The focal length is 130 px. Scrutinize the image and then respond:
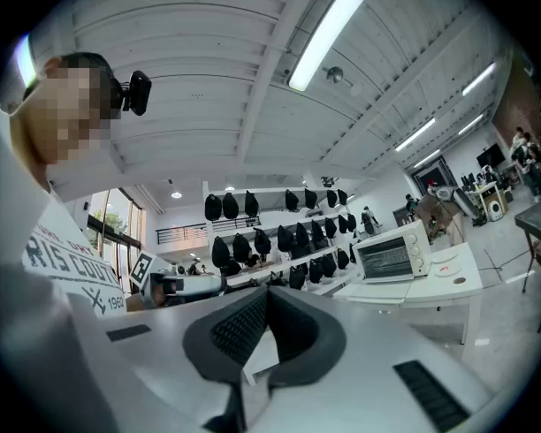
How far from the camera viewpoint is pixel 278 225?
4.455 feet

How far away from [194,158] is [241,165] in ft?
2.661

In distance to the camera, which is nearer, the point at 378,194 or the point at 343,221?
the point at 343,221

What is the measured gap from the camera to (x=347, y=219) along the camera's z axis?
5.922 feet

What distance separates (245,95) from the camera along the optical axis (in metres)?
1.263

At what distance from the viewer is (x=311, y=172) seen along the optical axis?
278.0 centimetres

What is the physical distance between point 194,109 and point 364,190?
5.770m

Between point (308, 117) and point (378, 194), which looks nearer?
point (308, 117)

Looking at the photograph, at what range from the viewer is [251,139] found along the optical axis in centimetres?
194.9

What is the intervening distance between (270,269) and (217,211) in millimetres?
724

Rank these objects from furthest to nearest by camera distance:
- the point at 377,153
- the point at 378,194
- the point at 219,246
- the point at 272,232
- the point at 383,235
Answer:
the point at 378,194 → the point at 377,153 → the point at 272,232 → the point at 219,246 → the point at 383,235

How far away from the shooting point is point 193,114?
1290 millimetres

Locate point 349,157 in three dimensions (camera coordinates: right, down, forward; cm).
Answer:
(207.6, -155.4, 304.3)

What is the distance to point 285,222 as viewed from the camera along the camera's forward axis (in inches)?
55.61

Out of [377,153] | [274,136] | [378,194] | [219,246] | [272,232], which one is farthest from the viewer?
[378,194]

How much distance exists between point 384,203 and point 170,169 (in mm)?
6215

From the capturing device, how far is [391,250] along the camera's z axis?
1.940 ft

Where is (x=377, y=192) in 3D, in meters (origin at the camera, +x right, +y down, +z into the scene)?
(4.031, -0.928, 4.172)

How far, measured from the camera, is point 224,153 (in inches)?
81.70

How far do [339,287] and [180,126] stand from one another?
2.868 metres

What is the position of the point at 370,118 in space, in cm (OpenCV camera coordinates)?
(172.6, -169.6, 167.2)

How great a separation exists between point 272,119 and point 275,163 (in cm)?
87.3

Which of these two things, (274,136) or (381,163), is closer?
(274,136)
